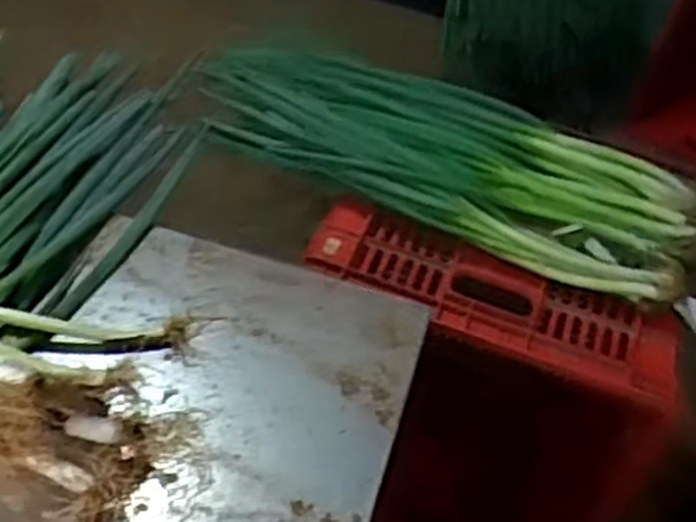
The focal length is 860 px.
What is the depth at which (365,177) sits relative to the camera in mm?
1062

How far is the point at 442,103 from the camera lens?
114.2cm

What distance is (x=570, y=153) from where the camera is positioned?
3.578 ft

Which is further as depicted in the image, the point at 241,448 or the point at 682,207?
the point at 682,207

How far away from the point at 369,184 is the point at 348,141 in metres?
0.062

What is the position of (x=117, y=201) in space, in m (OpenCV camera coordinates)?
(-0.220, -0.057, 0.835)

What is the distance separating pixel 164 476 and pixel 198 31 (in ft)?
6.172

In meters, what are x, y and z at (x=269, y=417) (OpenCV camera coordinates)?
(-0.065, 0.129, 0.714)

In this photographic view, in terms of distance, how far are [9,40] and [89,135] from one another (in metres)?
1.581

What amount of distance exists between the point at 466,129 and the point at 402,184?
13.3cm

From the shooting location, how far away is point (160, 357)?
0.733 m

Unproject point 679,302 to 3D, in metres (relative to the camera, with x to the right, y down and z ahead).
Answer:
(0.383, 0.048, 0.979)

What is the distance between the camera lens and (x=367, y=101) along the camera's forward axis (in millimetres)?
1107

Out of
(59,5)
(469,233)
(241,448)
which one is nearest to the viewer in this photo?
(241,448)

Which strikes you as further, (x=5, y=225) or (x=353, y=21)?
(x=353, y=21)

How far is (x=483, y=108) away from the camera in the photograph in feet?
3.776

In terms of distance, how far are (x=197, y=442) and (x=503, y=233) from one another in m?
0.496

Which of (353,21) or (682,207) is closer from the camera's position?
(682,207)

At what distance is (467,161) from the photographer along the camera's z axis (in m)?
1.082

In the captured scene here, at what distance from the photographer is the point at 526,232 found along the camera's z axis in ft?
3.437

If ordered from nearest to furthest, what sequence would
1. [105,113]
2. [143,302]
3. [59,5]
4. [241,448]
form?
[241,448] < [143,302] < [105,113] < [59,5]

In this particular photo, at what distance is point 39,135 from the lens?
0.845 meters

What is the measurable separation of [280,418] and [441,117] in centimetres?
54.5
